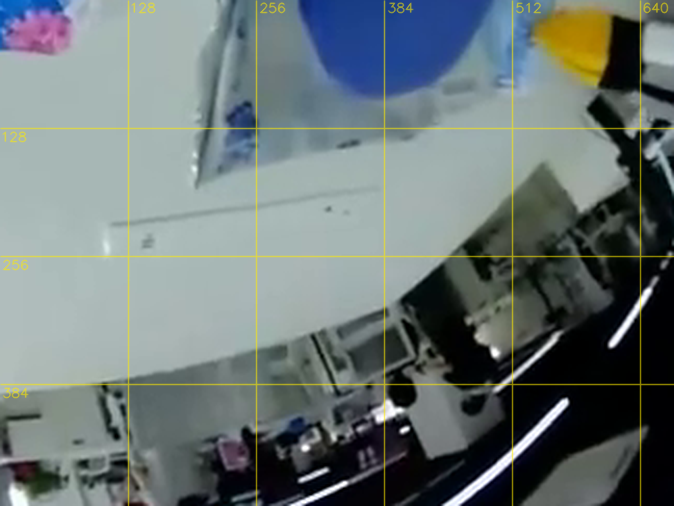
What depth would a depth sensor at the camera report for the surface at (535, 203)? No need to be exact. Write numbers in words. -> four hundred sixty-eight centimetres
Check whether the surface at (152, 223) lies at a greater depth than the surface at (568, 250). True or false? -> false
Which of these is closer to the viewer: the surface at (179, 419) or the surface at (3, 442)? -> the surface at (179, 419)
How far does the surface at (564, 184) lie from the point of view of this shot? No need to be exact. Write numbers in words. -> one hundred ninety-eight centimetres
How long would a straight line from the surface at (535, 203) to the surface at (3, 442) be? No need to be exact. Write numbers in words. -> six hundred sixty-four centimetres
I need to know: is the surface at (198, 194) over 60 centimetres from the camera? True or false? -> false
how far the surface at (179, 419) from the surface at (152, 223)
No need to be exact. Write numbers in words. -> ninety-seven centimetres
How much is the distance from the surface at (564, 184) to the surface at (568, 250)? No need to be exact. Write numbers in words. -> three hundred seventy-three centimetres
